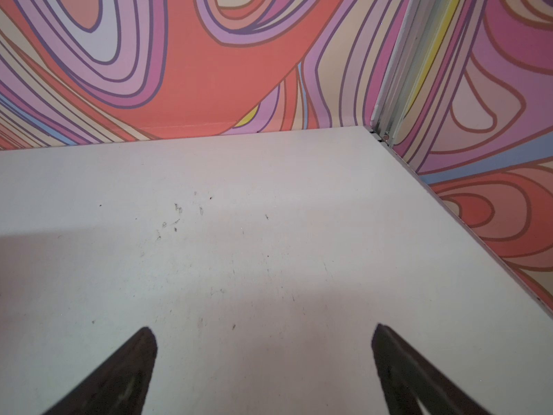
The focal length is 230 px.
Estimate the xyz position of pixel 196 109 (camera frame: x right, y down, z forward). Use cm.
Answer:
(-13.6, -15.4, 38.0)

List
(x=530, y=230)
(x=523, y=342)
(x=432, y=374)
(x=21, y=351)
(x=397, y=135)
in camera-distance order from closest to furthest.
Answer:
(x=432, y=374) < (x=21, y=351) < (x=523, y=342) < (x=530, y=230) < (x=397, y=135)

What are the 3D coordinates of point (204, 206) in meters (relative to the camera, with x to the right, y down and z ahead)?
(-0.085, -0.001, 0.263)

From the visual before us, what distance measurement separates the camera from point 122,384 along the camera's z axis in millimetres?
69

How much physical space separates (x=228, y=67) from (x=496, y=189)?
385 mm

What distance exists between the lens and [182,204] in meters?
0.264

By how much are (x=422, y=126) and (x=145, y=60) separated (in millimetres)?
437

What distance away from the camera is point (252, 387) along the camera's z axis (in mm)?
150

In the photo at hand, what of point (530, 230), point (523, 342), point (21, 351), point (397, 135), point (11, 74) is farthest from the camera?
point (397, 135)

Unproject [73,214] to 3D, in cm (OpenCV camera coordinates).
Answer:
(-22.8, 0.7, 24.4)

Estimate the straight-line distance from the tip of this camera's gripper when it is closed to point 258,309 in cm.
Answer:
9.5

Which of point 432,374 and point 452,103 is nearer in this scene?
point 432,374

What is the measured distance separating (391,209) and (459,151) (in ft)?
0.492

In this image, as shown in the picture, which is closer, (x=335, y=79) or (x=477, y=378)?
(x=477, y=378)

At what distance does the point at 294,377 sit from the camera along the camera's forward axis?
0.510 ft

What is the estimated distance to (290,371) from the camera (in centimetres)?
15.8

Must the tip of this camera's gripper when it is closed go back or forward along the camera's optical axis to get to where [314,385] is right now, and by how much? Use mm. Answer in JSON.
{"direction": "forward", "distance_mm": 60}

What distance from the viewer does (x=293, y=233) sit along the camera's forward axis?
24.2 cm

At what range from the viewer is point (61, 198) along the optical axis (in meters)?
0.260

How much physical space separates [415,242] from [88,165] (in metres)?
0.417

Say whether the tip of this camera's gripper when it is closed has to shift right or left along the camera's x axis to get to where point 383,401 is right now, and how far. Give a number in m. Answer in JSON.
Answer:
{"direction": "right", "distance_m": 0.075}

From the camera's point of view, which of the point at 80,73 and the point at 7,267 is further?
the point at 80,73

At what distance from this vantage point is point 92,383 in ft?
0.204

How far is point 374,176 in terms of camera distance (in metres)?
0.318

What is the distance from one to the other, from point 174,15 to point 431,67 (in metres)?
0.377

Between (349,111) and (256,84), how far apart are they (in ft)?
0.595

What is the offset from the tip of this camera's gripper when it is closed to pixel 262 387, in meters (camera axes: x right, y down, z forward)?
(-0.001, 0.059, 0.056)
